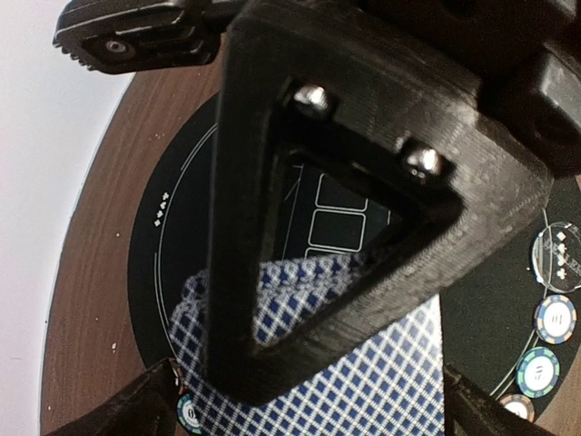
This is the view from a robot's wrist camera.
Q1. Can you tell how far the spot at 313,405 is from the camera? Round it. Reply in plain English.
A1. 7 cm or so.

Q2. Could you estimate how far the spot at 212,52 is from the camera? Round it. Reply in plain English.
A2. It's about 8 cm away.

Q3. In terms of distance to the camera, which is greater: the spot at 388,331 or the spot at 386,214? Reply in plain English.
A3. The spot at 386,214 is the farther one.

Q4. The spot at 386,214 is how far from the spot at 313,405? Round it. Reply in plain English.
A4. Roughly 20 cm in a straight line.

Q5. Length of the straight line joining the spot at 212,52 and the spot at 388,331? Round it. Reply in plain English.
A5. Around 9 cm.

